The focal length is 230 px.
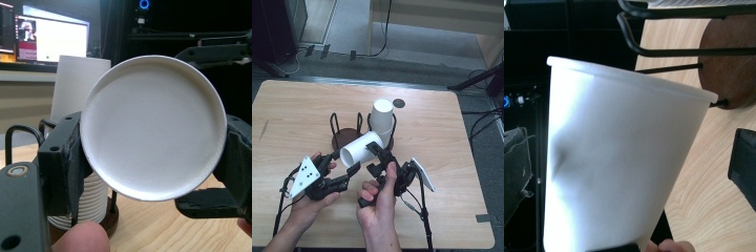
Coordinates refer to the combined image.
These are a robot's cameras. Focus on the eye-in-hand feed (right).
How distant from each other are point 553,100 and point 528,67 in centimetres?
142.6

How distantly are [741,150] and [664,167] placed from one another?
0.034m

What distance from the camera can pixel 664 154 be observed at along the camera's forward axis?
0.078 meters

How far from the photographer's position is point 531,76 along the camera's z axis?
1.372m

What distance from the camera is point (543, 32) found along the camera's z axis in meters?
1.216

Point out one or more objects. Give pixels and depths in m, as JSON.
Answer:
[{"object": "cup", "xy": [619, 169], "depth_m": 0.074}]

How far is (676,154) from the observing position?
0.082m

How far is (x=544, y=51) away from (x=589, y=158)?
139.3 centimetres

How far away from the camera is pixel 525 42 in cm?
121.7

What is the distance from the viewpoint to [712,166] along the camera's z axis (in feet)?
1.049

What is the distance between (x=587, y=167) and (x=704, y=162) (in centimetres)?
29.3

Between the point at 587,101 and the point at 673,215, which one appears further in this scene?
the point at 673,215

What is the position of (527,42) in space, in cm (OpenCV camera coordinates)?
(-57.0, -46.5, 122.1)

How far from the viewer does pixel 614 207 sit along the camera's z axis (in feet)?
0.256

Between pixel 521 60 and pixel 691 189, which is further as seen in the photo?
pixel 521 60

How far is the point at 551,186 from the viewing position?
9.4 centimetres

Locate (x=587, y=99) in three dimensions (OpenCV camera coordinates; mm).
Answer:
(-13, -8, 68)

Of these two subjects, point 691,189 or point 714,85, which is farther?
point 691,189
